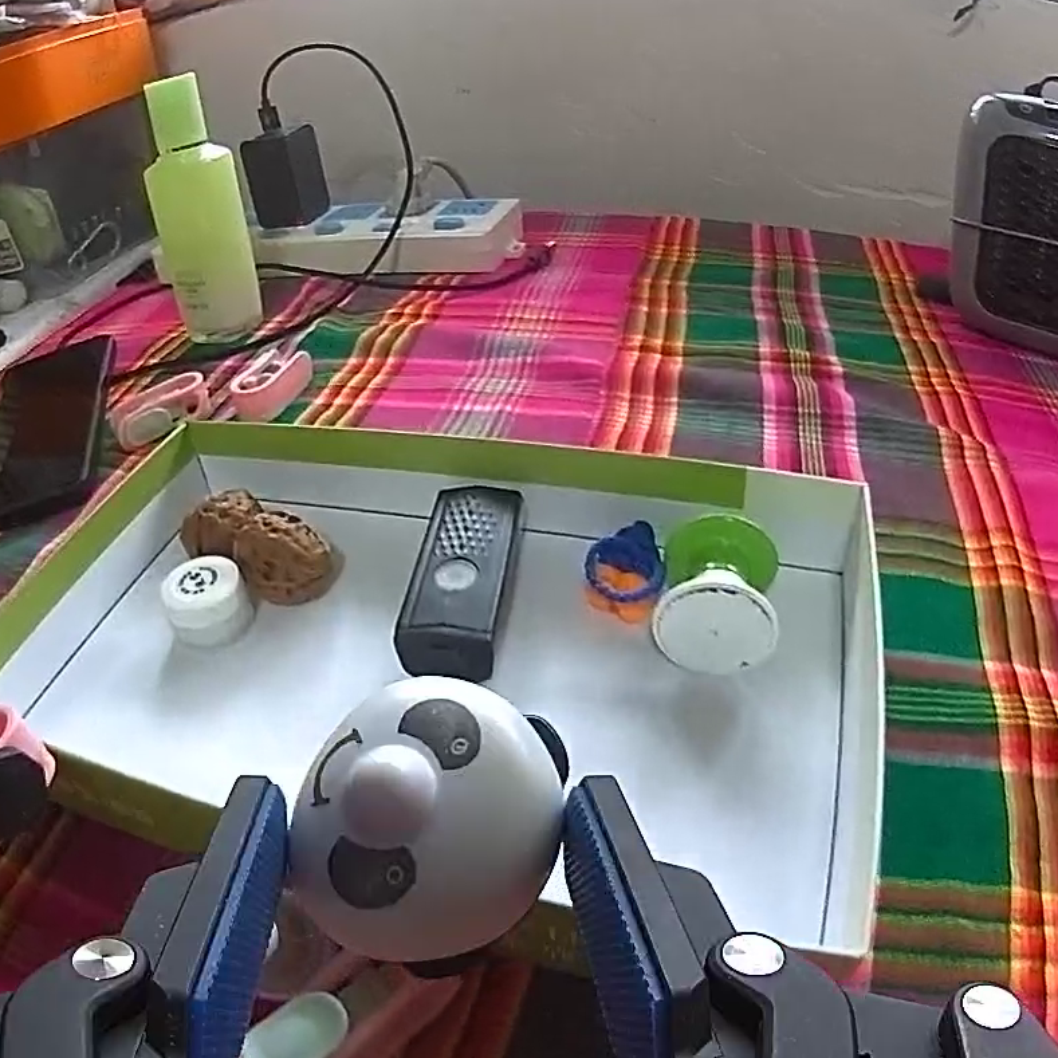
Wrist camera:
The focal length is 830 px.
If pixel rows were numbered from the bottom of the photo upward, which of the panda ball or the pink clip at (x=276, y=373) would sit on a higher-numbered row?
The pink clip
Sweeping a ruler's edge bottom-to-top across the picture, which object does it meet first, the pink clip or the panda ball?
The panda ball
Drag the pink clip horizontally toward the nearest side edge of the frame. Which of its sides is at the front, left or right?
Left
